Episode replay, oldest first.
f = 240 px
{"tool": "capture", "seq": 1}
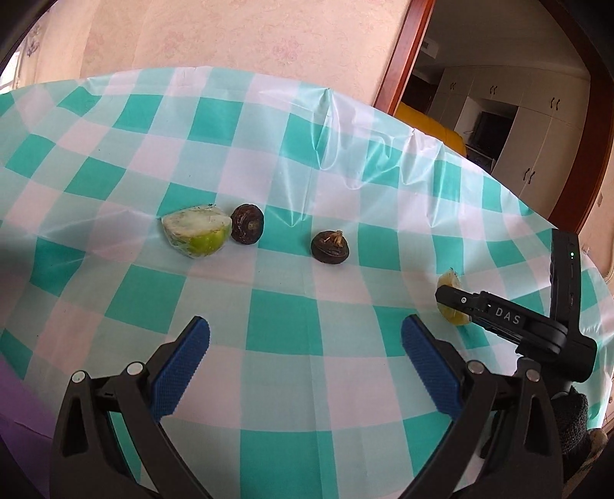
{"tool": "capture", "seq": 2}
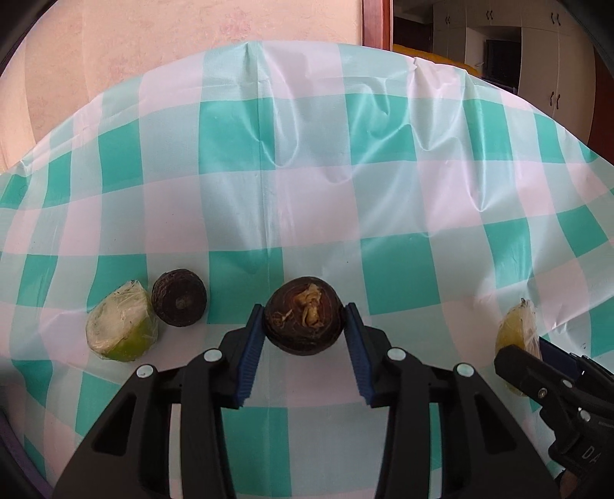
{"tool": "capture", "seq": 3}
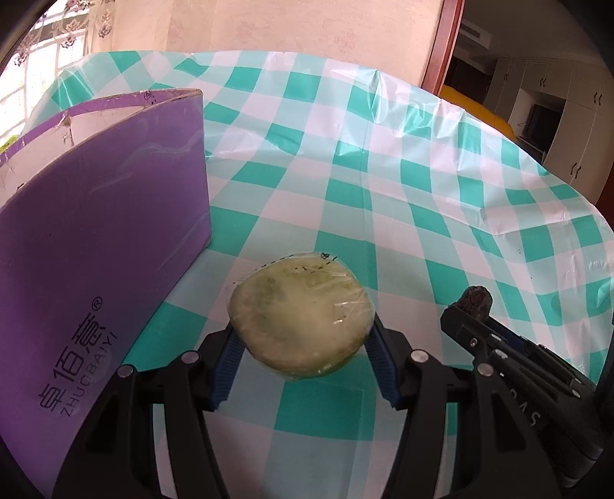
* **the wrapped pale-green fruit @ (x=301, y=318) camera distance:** 9.6 cm.
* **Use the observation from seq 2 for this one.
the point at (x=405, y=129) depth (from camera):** 15.7 cm.
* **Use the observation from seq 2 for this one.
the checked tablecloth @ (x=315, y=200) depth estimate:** 17.0 cm.
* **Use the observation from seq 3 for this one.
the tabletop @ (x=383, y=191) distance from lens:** 31.0 cm.
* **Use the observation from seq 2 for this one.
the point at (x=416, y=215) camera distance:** 16.8 cm.
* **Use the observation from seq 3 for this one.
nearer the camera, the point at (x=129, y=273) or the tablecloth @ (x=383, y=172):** The point at (x=129, y=273).
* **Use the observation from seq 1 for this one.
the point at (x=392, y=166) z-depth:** 29.1 cm.
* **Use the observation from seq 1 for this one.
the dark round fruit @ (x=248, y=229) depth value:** 22.2 cm.
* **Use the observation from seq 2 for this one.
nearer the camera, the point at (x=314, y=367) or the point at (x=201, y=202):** The point at (x=314, y=367).
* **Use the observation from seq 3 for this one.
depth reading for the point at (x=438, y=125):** 34.5 cm.
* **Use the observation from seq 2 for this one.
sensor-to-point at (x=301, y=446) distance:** 9.5 cm.
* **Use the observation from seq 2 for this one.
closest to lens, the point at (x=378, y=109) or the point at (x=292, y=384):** The point at (x=292, y=384).
